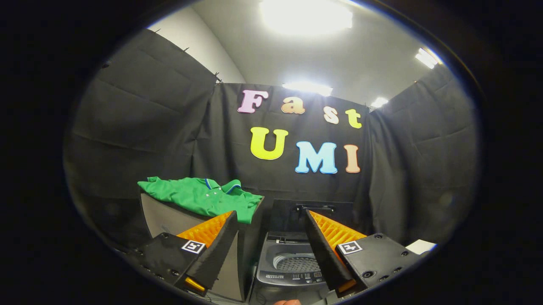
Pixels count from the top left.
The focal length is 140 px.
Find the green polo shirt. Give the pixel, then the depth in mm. (203, 197), 337 millimetres
